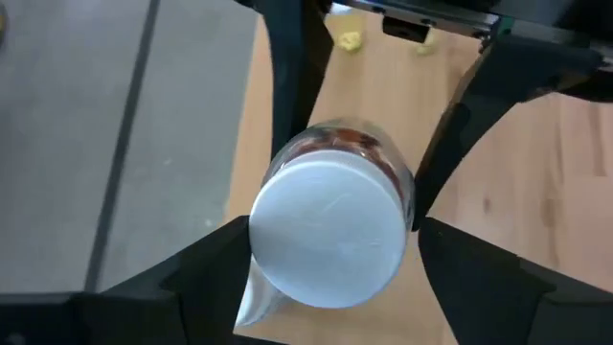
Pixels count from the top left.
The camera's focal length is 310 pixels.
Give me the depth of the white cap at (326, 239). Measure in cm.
About 9.3 centimeters
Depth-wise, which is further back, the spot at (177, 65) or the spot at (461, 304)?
The spot at (177, 65)
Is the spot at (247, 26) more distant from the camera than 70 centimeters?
Yes
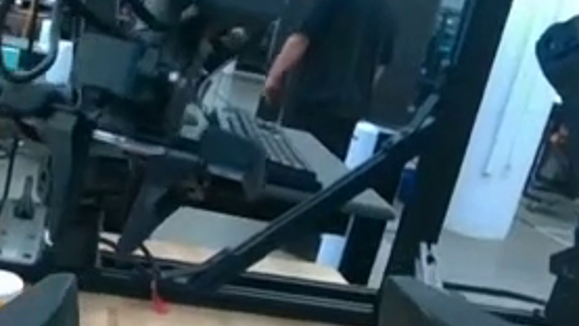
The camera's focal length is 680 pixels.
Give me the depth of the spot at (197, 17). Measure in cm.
About 42.5 centimeters
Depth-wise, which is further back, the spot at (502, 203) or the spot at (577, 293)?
The spot at (502, 203)
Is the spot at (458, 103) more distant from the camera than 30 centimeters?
Yes
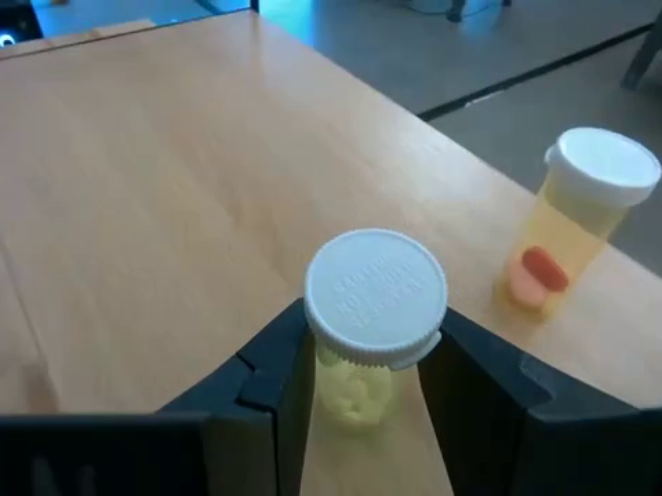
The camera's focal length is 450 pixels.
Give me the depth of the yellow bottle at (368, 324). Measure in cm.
About 7.3 centimeters
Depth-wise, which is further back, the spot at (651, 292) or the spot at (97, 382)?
The spot at (651, 292)
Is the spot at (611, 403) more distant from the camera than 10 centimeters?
No
